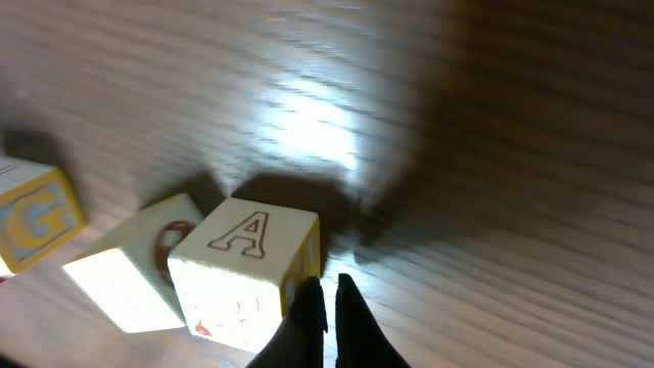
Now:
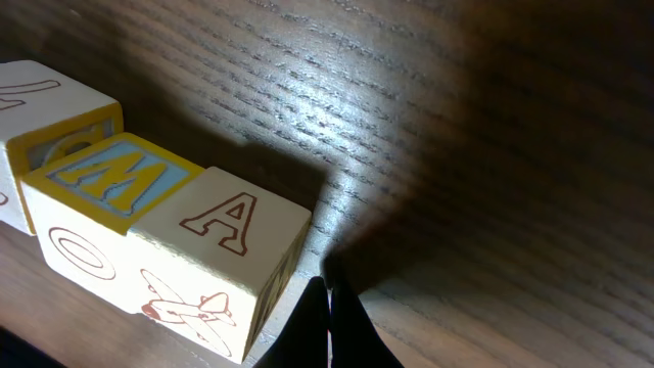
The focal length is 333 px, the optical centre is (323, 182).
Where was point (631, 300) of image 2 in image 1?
[426, 253]
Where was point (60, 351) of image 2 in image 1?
out of view
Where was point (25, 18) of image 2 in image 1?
out of view
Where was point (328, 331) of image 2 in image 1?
on the gripper
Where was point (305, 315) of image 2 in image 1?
on the gripper
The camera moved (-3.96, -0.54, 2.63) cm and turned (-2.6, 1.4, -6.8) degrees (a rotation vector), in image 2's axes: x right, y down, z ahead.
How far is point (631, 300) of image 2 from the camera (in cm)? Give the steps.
Same point in image 1: (426, 253)
Lens distortion: small
With the camera's turn undone = (426, 253) rotated by (2.6, -1.4, 6.8) degrees = (408, 248)
Disparity in x = 408 - 631 = -223 px
Pixels from centre = 408 - 323 = 85 px
Depth = (focal length × move right - pixels from centre × move ahead) / disparity = (333 × (-3.96) - 85 × 2.63) / (-223) = (-1318.68 - 223.55) / (-223) = -1542.23 / (-223) = 6.9 cm
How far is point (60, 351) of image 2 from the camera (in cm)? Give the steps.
Same point in image 1: out of view, so can't triangulate
Estimated depth ≈ 21.8 cm
